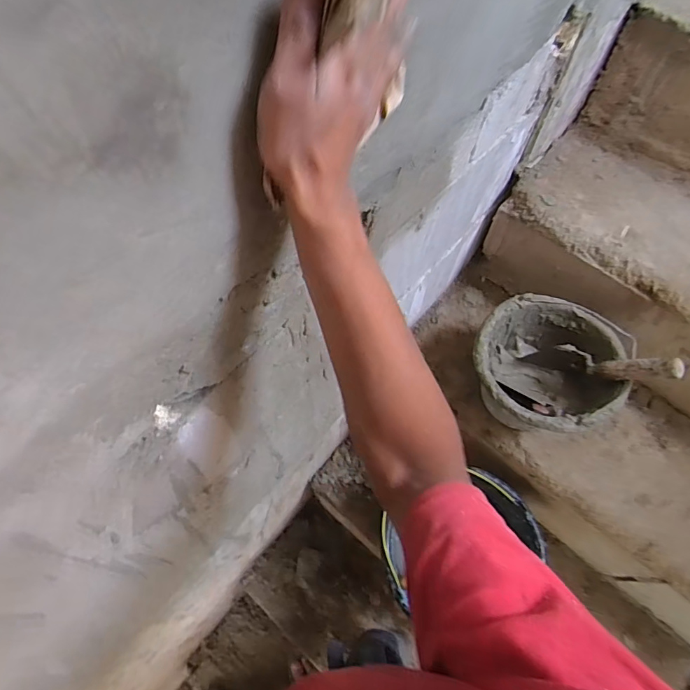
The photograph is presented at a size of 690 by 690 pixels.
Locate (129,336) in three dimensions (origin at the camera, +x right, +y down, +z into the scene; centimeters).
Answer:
(-15.3, -0.6, 32.7)

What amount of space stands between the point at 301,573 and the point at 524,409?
30.32 inches

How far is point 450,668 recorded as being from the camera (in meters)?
0.266

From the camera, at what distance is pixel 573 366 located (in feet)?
2.796

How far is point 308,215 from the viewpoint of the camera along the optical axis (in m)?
0.312

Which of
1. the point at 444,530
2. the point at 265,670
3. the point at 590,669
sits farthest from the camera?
the point at 265,670

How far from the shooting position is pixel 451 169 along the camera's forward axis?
0.648 metres

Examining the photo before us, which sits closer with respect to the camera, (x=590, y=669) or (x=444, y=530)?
(x=590, y=669)

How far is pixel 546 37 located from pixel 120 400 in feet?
2.186

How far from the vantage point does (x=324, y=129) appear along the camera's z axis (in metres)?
0.290

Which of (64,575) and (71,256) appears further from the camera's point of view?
(64,575)

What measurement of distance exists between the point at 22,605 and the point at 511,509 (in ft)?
2.573

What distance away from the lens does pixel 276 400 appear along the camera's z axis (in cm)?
64.2

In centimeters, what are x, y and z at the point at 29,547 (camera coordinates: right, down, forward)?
(-26.4, 16.9, 38.2)

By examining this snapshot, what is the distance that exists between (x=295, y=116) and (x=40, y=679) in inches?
26.79

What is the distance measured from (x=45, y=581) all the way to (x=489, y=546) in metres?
0.415

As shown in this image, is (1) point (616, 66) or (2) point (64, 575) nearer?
(2) point (64, 575)

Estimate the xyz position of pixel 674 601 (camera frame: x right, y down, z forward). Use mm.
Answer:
(582, 453, 821)

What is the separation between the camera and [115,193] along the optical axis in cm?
25.5

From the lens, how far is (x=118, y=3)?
0.662 ft

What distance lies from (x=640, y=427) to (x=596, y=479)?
18.3 centimetres

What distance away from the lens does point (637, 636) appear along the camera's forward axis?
0.960 meters

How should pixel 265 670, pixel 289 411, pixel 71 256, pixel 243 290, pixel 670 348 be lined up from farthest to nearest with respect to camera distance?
pixel 265 670 > pixel 670 348 > pixel 289 411 > pixel 243 290 > pixel 71 256
